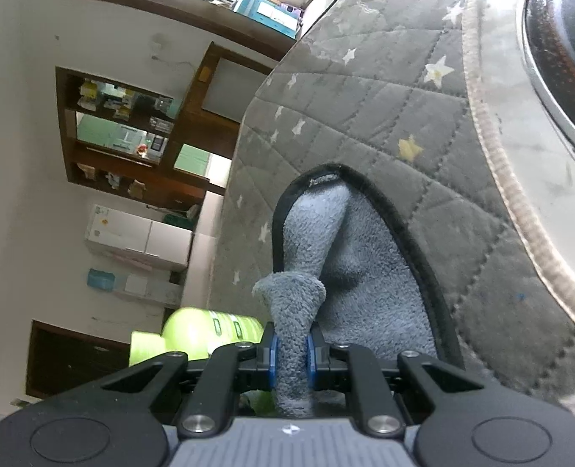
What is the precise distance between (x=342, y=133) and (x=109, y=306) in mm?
4242

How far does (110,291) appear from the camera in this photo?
142.94 inches

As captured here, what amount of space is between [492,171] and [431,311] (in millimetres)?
76

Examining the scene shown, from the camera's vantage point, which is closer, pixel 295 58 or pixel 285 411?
pixel 285 411

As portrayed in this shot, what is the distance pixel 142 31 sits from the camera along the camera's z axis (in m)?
1.812

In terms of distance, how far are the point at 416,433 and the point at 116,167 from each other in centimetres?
424.5

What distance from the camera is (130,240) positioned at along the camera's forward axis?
11.516 feet

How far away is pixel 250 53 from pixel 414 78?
2.263 m

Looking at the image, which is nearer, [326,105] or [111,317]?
[326,105]

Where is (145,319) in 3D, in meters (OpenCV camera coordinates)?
(-1.911, 1.131, 3.803)

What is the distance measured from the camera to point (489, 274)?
0.400 feet

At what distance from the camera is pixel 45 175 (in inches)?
133.88

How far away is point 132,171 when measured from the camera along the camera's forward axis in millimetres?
3646

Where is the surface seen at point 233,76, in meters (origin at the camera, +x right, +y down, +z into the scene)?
(-0.424, -1.247, 2.244)

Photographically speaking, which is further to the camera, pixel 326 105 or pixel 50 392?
pixel 50 392

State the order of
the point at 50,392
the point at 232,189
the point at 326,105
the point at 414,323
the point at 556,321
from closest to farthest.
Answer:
1. the point at 556,321
2. the point at 414,323
3. the point at 326,105
4. the point at 232,189
5. the point at 50,392

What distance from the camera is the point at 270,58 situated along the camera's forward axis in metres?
2.096

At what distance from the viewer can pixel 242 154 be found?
1.696 ft

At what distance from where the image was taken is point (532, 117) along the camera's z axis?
0.368 feet

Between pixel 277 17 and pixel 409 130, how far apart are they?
3.231 m

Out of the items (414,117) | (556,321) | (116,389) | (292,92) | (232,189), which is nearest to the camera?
(116,389)

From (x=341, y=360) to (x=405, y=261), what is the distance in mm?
77

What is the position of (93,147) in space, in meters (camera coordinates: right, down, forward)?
(-2.476, -1.143, 3.377)
